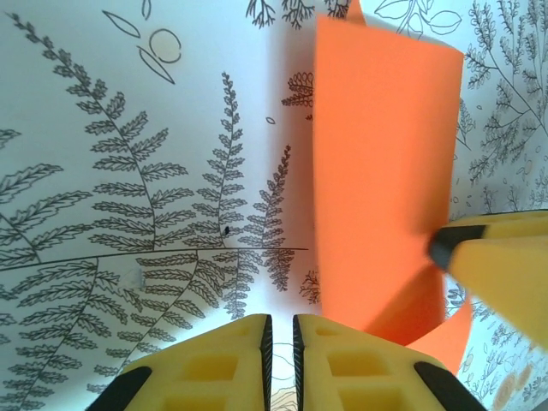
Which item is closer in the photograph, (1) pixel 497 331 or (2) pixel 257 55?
(2) pixel 257 55

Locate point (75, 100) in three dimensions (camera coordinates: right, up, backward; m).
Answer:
(-0.043, 0.022, -0.070)

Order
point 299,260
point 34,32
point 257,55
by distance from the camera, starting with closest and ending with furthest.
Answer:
point 34,32
point 257,55
point 299,260

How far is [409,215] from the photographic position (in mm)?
137

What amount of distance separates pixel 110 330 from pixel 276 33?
3.60 inches

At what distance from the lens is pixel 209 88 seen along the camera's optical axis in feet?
0.28

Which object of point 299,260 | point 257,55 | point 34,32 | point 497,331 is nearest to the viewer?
point 34,32

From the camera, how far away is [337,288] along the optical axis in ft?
0.40

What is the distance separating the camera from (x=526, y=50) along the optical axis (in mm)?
168

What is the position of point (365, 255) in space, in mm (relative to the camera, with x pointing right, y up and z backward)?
(33, -19, -126)

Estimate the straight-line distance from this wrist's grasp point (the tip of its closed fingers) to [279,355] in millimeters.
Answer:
36

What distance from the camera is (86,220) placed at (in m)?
0.08

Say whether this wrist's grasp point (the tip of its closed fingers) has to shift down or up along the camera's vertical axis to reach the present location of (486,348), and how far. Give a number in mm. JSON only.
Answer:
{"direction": "down", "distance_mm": 70}

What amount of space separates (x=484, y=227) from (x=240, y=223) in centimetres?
10.7

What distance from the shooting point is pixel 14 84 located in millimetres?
64

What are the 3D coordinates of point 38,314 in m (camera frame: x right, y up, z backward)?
(-0.055, -0.025, -0.076)

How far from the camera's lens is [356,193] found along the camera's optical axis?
0.12 metres

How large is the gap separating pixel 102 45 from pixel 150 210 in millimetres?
38

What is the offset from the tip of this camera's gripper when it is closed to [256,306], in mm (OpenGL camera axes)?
(-9, 1, -18)

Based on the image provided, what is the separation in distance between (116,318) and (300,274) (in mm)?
60

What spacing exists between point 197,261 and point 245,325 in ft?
0.08

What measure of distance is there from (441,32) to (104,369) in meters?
0.16

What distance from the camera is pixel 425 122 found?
0.430ft

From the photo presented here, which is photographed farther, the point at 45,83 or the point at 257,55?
the point at 257,55

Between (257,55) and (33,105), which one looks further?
(257,55)

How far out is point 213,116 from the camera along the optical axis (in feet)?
0.29

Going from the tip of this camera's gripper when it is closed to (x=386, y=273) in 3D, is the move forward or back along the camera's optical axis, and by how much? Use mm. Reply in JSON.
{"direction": "forward", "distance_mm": 42}
